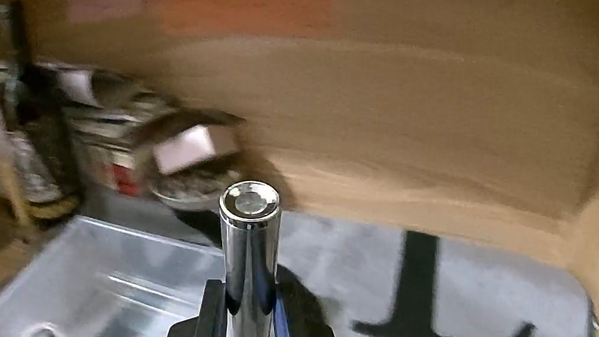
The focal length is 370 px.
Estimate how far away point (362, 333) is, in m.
0.28
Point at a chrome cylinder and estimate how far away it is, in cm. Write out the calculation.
Pixel: (250, 261)
Edge pixels: (225, 279), (275, 275)
Span in pixels = √((275 − 225)² + (279 − 275)²) = 50 px
Real span ≈ 1.4 cm
Depth = focal length × real span / span in pixels = 370 × 1.4 / 50 = 10.4 cm
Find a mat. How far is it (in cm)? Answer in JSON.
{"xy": [494, 285], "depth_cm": 28.9}
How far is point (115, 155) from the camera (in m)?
0.40
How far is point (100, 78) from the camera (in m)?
0.39
